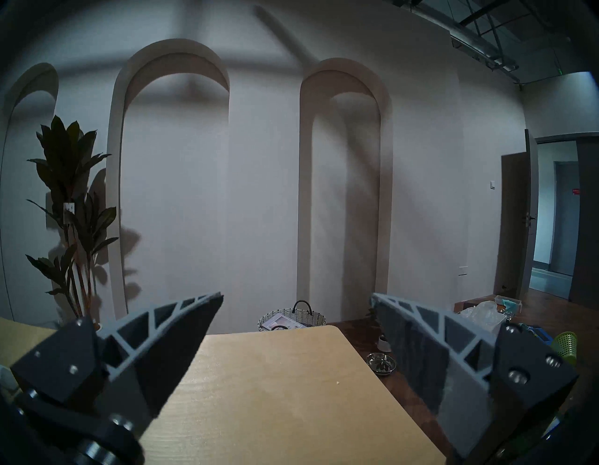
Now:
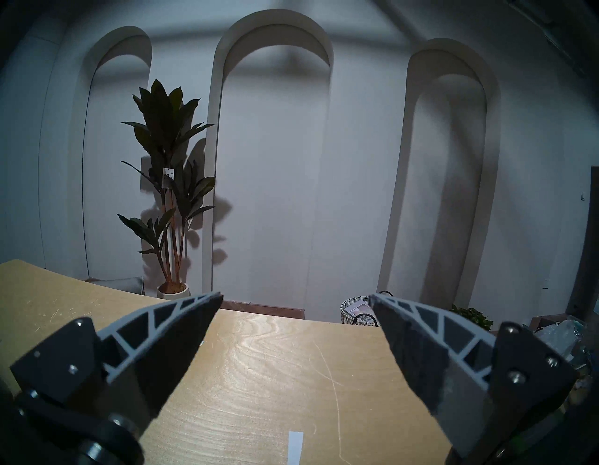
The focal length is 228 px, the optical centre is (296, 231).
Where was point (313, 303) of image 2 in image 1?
[236, 325]
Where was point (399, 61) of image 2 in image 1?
[293, 84]
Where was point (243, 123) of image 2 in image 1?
[146, 150]
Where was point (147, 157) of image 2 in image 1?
[49, 193]
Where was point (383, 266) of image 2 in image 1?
[302, 277]
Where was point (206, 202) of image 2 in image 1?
[110, 234]
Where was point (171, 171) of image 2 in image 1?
[72, 205]
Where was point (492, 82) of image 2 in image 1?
[384, 95]
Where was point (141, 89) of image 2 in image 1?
[42, 126]
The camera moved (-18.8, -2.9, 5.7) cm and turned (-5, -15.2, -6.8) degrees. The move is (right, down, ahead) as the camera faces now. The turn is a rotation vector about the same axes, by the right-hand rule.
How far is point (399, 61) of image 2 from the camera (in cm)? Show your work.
In image 1: (293, 84)
Lens distortion: too large to triangulate
Depth: about 136.0 cm
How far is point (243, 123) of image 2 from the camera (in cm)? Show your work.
In image 1: (146, 150)
Lens distortion: too large to triangulate
Depth: about 165.0 cm
